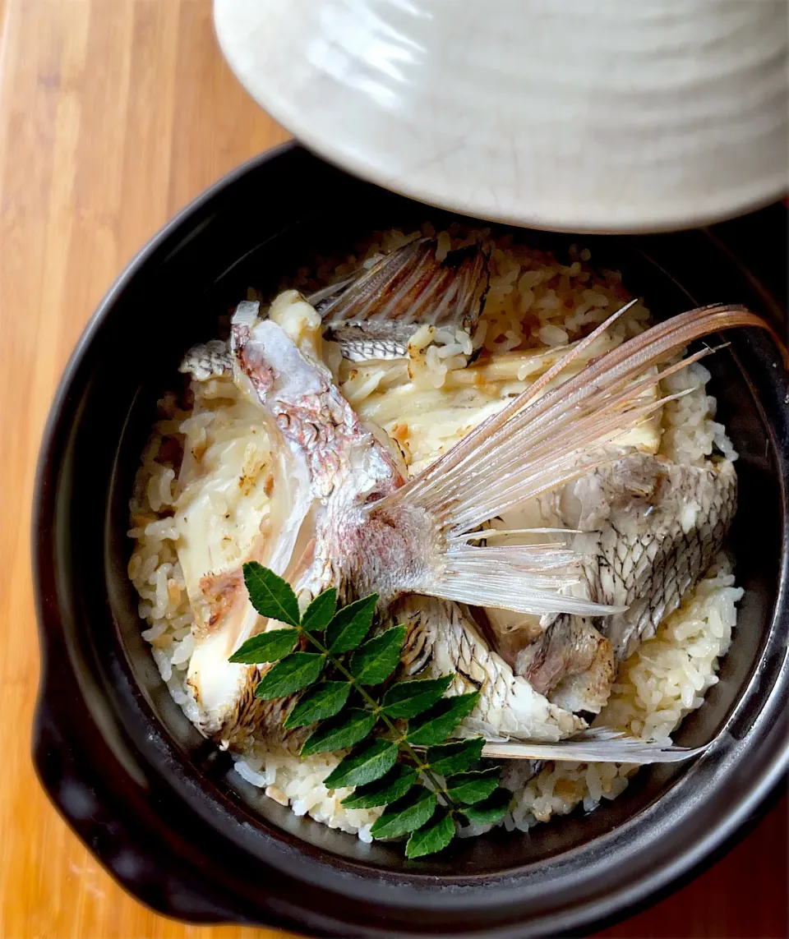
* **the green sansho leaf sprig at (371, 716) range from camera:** 13.3 in
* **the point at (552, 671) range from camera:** 13.6 in
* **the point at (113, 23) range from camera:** 16.7 in
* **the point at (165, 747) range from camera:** 13.8 in
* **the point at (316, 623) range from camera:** 12.9 in
